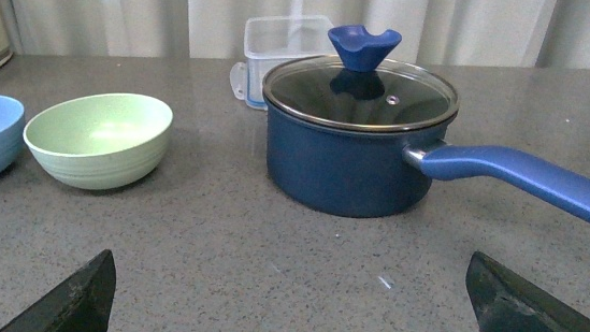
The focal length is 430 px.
**Question:** Along the direction of approach, how far does the green bowl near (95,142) lie ahead of the tips? Reply in plain English.
**Answer:** 32.3 cm.

**Question:** From the wrist camera, does the long blue handle near (556,185) show up left or right of the gripper? Reply in plain English.
**Answer:** Right, judging by the image.

**Question:** left or right of the gripper, the green bowl? Reply in plain English.
**Answer:** Confirmed: left.

**Question:** if the hand moves 7 cm straight ahead, does it still fall short of the long blue handle near (556,185)
Reply YES or NO.
**Answer:** YES

